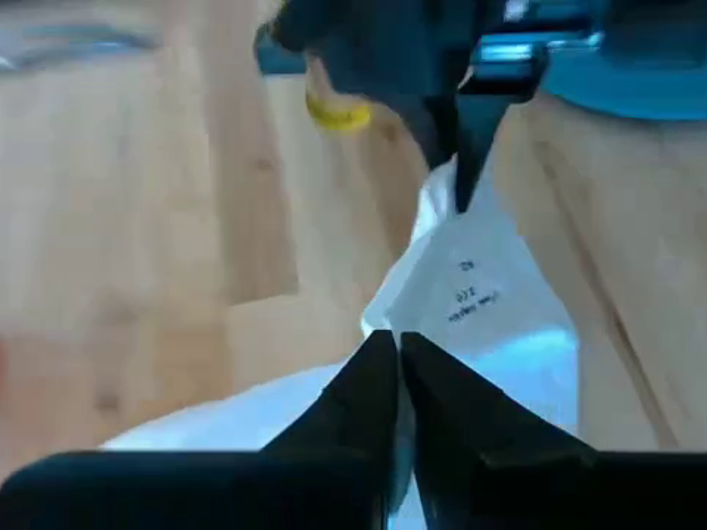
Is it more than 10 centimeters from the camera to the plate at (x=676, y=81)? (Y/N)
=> Y
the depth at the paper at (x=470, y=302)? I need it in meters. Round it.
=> Maybe 0.26 meters.
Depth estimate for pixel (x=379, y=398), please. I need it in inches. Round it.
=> Approximately 3 inches.
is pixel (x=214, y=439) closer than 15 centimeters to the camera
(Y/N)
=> N
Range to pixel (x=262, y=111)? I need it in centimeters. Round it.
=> I'd say 36 centimeters.
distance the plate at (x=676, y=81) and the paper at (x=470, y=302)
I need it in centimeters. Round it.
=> Looks like 24 centimeters.
